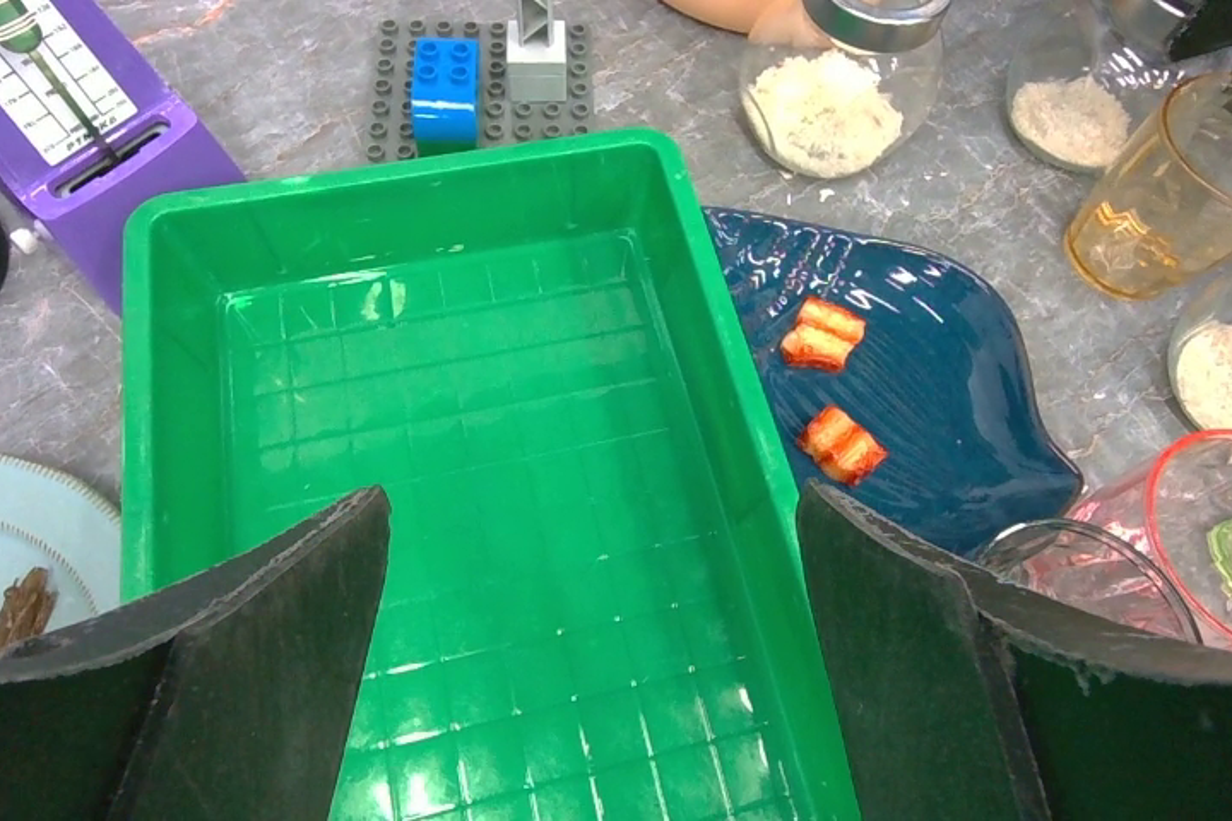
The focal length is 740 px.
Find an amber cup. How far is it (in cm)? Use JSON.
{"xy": [1203, 189], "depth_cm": 32.3}
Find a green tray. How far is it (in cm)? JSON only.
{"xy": [438, 329], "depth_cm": 36.7}
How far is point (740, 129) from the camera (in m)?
0.43
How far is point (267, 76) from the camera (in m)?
0.43
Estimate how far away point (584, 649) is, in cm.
31.2
